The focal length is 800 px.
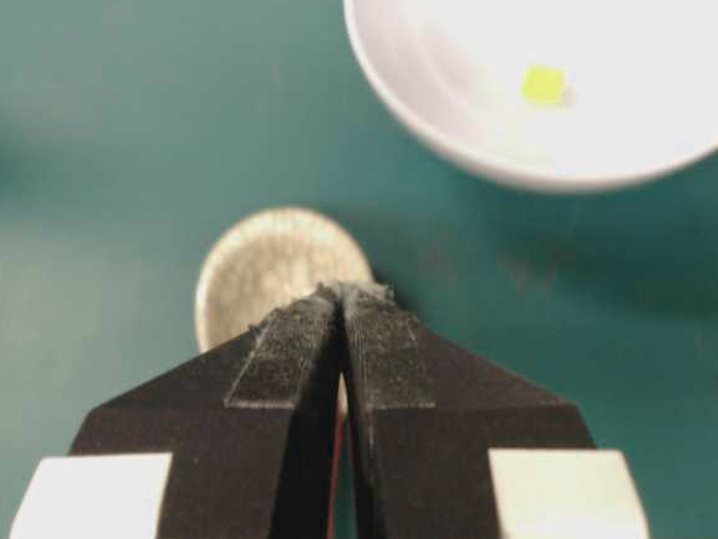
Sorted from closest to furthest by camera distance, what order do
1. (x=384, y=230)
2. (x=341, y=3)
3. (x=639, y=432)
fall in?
(x=639, y=432) → (x=384, y=230) → (x=341, y=3)

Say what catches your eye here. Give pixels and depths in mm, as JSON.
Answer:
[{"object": "block", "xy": [544, 85], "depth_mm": 323}]

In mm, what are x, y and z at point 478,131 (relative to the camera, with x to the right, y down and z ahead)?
(48, -55, 321)

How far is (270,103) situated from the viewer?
1.161ft

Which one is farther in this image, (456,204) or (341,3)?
(341,3)

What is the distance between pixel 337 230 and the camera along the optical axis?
28.7 centimetres

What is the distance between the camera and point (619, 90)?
330mm

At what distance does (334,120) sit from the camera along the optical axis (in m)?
0.349

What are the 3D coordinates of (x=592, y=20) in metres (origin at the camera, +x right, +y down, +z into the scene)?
(0.100, -0.106, 0.344)

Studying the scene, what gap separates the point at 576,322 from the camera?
307mm

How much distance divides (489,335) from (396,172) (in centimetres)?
8.0

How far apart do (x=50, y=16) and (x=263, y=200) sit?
5.88 inches

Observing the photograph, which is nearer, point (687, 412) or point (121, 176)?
point (687, 412)

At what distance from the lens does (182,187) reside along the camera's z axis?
338mm

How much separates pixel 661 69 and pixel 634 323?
0.343 ft

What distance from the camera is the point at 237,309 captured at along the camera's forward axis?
0.299 meters

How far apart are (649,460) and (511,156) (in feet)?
0.407

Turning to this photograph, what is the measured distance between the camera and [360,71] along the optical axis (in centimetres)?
35.9
